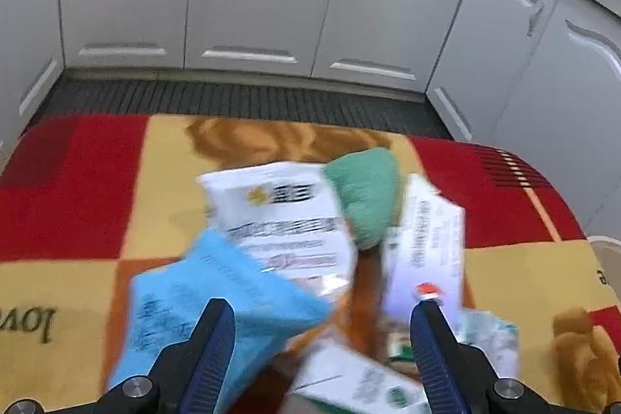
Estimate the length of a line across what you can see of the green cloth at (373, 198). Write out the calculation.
True size ≈ 5.5 cm
Opposite edges: (353, 152), (387, 227)
Apparent size = √((387 - 353)² + (227 - 152)²) = 82 px
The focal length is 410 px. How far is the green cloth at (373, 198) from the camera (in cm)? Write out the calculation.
Depth = focal length × true size / apparent size = 410 × 5.5 / 82 = 27.5 cm
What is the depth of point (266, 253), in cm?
23.4
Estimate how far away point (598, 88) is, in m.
0.74
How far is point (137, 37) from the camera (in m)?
1.19
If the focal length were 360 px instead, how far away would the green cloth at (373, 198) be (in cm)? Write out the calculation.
Depth = focal length × true size / apparent size = 360 × 5.5 / 82 = 24.1 cm
